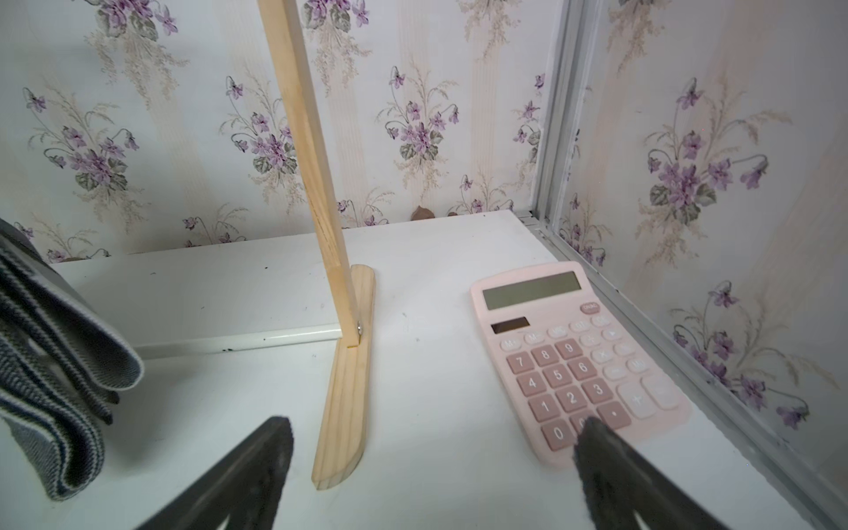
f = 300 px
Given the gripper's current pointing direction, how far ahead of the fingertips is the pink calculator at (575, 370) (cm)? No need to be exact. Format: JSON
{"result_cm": 10}
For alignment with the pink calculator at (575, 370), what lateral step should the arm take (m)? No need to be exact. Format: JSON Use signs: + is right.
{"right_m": 0.11}
